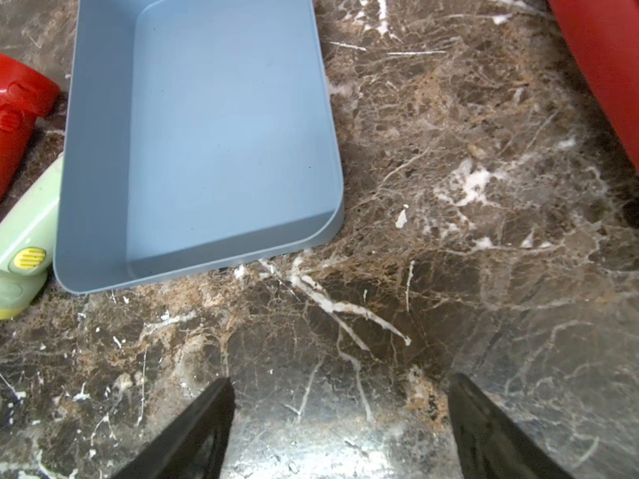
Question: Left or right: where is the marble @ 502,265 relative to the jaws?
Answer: Right

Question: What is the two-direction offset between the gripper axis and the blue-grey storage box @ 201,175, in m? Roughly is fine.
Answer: Left 0.11 m, up 0.04 m

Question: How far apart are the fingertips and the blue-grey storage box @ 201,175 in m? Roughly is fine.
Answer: About 0.18 m

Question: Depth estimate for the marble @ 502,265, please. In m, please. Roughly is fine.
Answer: About 0.15 m

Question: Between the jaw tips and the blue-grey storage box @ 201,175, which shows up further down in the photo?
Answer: The jaw tips

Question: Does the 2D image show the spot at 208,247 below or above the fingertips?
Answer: Above

